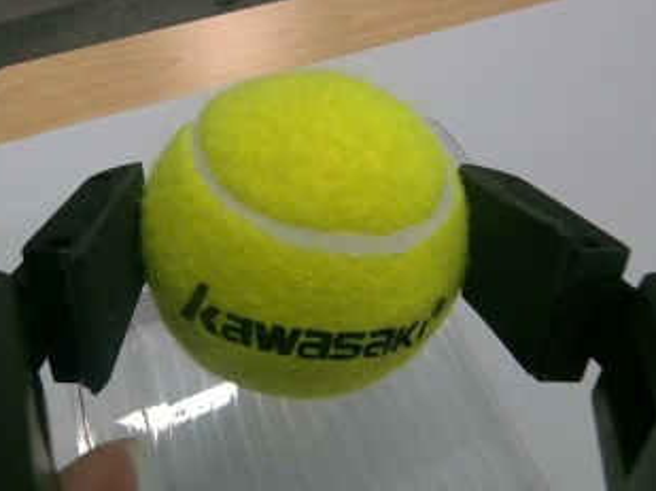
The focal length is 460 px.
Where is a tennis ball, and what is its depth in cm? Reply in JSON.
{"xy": [304, 209], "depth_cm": 8.1}
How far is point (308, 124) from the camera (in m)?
0.090
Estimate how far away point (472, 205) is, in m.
0.101
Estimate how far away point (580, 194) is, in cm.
26.3
